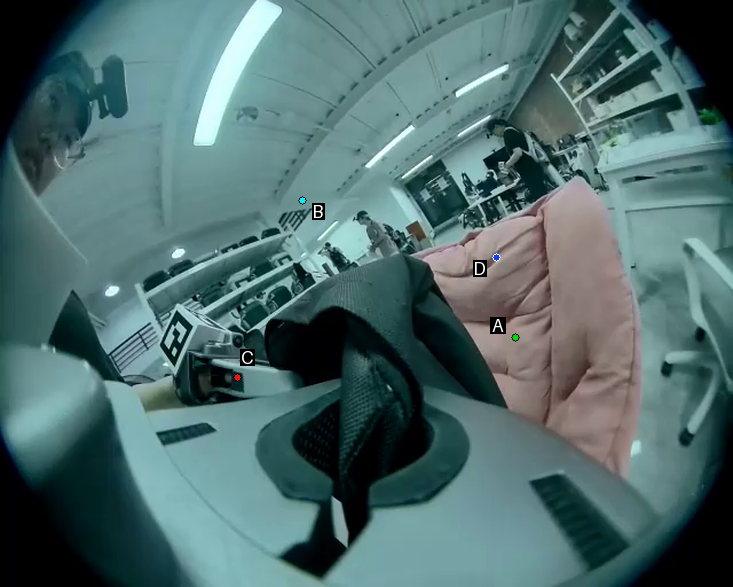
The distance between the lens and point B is 3.44 meters.
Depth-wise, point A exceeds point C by 0.20 meters.
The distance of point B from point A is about 4.20 meters.
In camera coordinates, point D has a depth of 0.35 meters.
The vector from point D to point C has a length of 0.50 meters.
